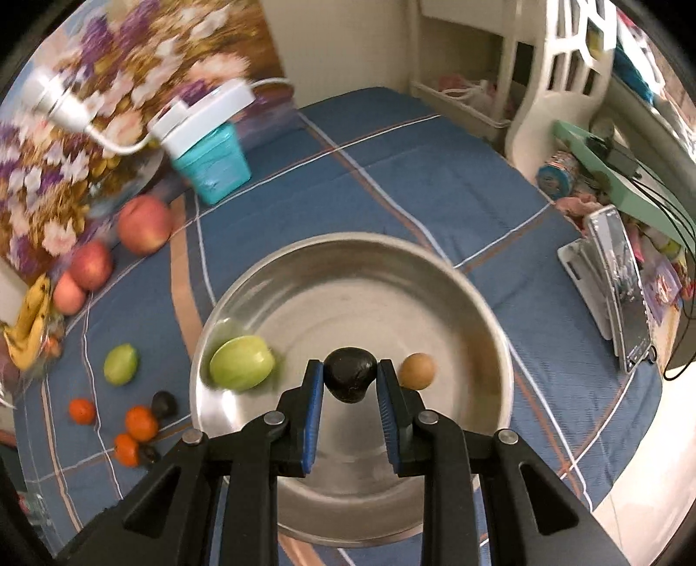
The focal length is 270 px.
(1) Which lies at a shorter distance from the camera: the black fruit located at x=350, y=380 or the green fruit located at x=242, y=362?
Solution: black fruit
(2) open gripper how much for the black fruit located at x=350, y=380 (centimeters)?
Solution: 2.4
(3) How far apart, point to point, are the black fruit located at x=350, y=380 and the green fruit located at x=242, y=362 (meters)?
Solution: 0.098
